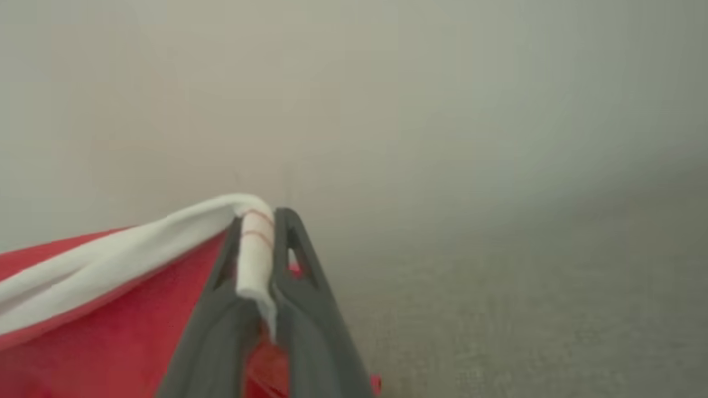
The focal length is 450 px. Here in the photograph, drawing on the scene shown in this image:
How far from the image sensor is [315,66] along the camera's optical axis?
11.34 inches

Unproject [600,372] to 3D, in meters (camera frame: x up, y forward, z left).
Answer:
(-0.074, 0.211, -0.105)

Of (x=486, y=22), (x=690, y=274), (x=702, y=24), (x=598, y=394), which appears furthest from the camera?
(x=702, y=24)

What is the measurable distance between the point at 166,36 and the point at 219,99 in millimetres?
53

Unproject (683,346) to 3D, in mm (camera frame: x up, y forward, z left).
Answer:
(-64, 217, -142)

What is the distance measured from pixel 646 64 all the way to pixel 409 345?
265 mm

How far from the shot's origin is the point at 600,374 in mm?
210

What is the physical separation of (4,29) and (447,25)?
284 millimetres

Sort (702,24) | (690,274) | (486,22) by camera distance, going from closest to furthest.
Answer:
(690,274), (486,22), (702,24)

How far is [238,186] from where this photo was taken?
33.6 cm

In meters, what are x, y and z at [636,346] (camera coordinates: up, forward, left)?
(-0.065, 0.220, -0.124)

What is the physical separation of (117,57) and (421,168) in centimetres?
24.2

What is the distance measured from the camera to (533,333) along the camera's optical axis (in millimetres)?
231

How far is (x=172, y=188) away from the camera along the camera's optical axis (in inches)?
12.97

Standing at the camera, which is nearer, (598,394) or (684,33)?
(598,394)

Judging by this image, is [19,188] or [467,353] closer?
[467,353]

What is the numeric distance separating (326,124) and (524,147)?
0.531 ft

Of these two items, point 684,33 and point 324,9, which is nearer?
point 324,9

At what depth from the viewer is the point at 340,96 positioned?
0.996 feet

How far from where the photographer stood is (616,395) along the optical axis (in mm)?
201

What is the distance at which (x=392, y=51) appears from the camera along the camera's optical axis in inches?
11.45

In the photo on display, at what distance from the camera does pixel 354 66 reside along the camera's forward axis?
0.292 metres
